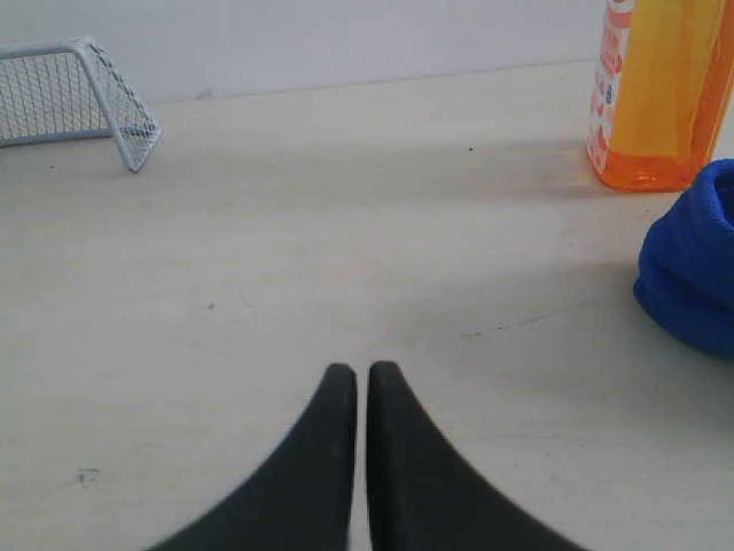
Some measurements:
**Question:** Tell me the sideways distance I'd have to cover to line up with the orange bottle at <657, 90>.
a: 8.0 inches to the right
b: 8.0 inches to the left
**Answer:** a

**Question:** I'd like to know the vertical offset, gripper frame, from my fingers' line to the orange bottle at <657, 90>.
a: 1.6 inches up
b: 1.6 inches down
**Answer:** a

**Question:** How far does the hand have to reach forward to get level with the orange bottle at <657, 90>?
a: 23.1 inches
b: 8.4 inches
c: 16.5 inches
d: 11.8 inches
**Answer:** d

